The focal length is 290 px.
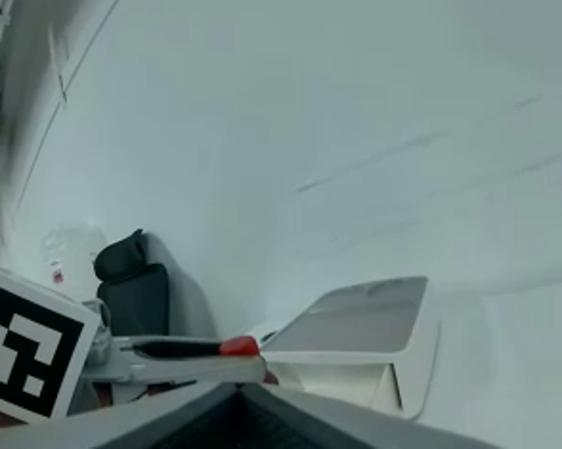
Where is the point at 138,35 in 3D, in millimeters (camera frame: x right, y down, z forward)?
(-527, -743, 922)

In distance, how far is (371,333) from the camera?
0.34 m

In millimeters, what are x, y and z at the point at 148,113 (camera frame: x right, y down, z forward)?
(-474, -411, 947)

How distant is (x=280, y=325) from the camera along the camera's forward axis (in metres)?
0.69

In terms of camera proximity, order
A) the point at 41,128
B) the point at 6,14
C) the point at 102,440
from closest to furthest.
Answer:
the point at 102,440, the point at 6,14, the point at 41,128

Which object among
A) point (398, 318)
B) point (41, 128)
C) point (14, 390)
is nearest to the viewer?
point (14, 390)

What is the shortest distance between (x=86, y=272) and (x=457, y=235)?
1454 millimetres

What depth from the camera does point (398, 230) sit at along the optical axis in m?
0.58

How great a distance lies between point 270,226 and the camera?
0.75m

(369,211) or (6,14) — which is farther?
(6,14)

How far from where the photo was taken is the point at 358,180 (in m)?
0.61

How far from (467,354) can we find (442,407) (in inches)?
4.38

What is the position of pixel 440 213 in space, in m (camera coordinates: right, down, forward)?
(0.308, -0.023, 0.533)

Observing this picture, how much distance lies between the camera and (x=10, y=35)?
68.91 inches

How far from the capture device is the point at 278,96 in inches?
26.82

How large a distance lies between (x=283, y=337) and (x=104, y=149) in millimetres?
1209

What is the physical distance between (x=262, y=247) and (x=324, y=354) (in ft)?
1.54

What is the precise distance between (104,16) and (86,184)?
844mm

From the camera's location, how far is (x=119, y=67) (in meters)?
1.01

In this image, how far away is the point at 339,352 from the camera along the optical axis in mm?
309

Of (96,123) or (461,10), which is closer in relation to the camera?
(461,10)

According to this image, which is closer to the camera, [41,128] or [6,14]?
[6,14]

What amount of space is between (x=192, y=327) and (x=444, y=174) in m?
0.92
